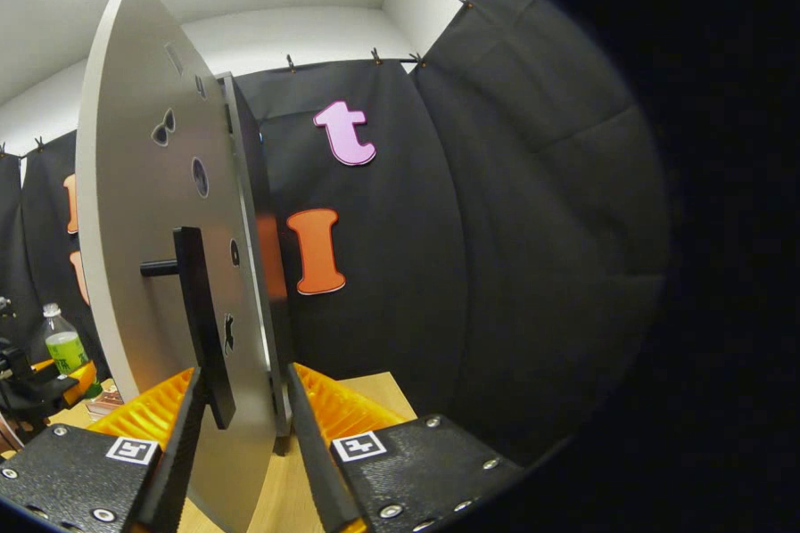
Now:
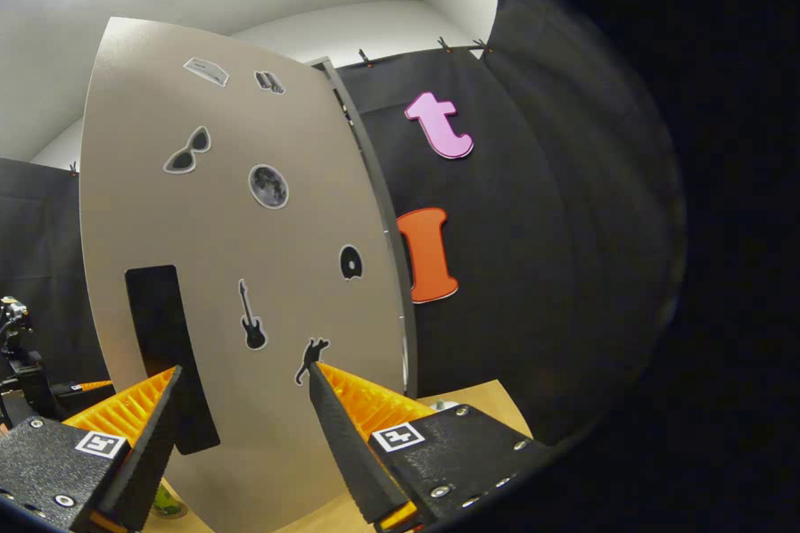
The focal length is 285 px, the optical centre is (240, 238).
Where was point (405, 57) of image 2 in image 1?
[330, 65]
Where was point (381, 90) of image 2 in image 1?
[296, 96]
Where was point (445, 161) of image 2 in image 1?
[344, 167]
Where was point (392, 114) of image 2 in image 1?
[301, 120]
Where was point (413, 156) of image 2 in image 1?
[312, 160]
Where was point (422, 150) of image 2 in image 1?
[323, 155]
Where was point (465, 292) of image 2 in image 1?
[351, 288]
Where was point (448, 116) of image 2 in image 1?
[355, 125]
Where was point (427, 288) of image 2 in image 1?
[314, 281]
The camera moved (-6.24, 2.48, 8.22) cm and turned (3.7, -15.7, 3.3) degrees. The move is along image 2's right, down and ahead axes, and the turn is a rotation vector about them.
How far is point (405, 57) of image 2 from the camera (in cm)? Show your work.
Match in image 1: (330, 65)
Lens distortion: too large to triangulate
Depth by eye ≈ 65.4 cm
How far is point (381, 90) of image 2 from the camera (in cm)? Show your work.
Match in image 1: (296, 96)
Lens distortion: too large to triangulate
Depth by eye ≈ 70.0 cm
